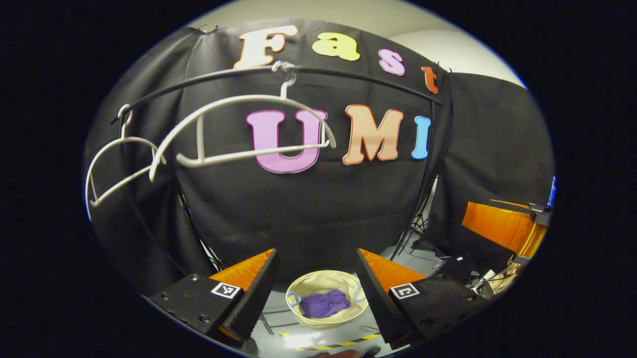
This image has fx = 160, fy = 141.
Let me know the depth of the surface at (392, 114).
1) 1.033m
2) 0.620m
2) 0.620m
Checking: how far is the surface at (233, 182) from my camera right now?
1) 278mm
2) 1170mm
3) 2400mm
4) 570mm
4) 570mm
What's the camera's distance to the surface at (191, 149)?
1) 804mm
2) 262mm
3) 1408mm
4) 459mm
4) 459mm
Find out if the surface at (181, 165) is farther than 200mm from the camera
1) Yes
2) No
1) Yes
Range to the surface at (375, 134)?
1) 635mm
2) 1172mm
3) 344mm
1) 635mm
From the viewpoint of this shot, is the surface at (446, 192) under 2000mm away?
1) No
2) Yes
2) Yes
